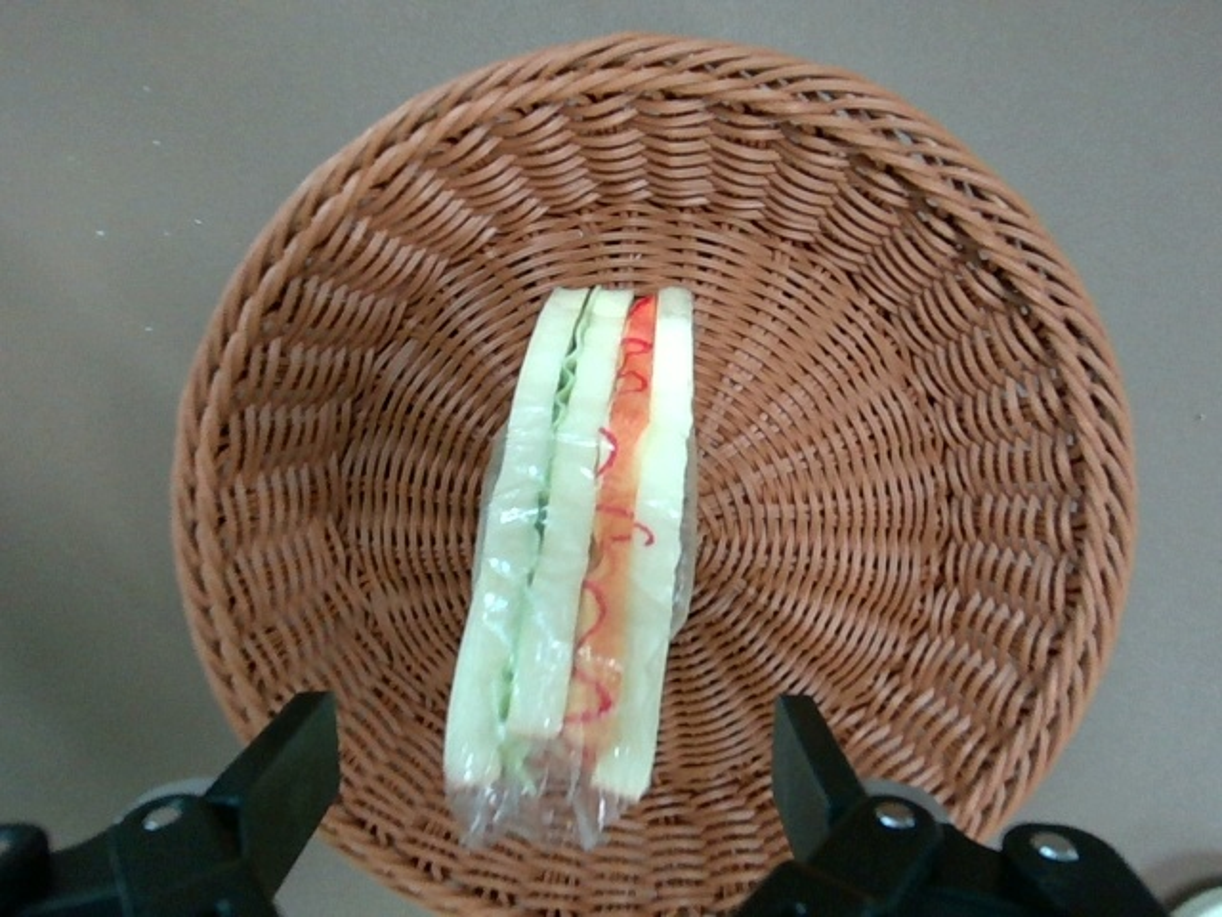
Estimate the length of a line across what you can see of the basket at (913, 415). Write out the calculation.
True size ≈ 28.6 cm
Edges: (174, 473), (1133, 473)
Size in pixels = 1133 - 174 = 959 px
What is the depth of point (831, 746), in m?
0.125
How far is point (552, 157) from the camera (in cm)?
22.2
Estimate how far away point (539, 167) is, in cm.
22.7
